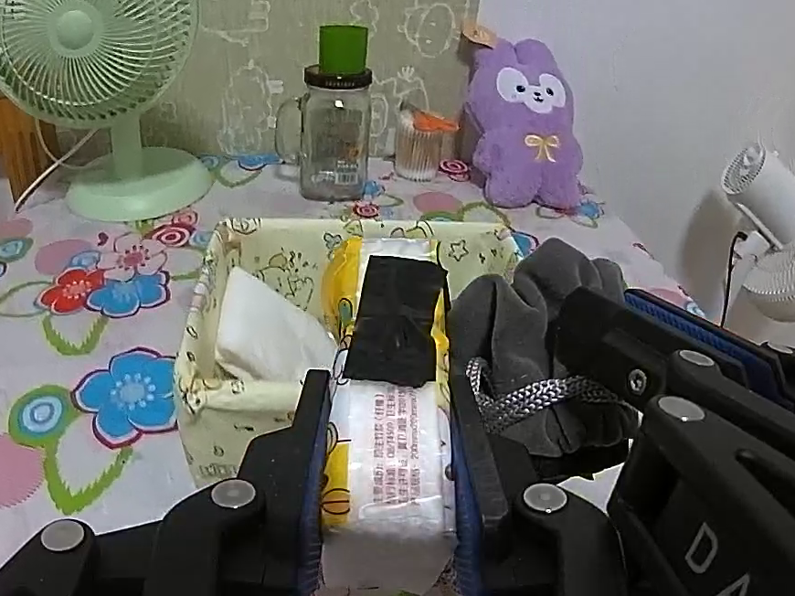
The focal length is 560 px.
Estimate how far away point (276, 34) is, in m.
0.65
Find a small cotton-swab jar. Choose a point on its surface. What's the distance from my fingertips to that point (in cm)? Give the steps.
Where the fingertips would meet: at (380, 388), depth ≈ 13.1 cm
Small cotton-swab jar: at (421, 148), depth ≈ 66.2 cm
Ahead = object depth - fingertip depth = 66.2 - 13.1 = 53.1 cm
Right of the fingertips ≈ 4.7 cm
Down from the fingertips ≈ -14.6 cm
Straight-line distance = √(ahead² + right² + down²) = √(53.1² + 4.7² + (-14.6)²) = 55.3 cm
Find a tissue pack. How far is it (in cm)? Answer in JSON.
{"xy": [388, 453], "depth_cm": 9.2}
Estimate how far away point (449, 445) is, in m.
0.10
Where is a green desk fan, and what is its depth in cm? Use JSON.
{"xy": [94, 42], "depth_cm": 41.2}
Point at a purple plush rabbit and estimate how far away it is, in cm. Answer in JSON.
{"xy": [527, 124], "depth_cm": 62.0}
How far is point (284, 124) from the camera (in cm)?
70.1
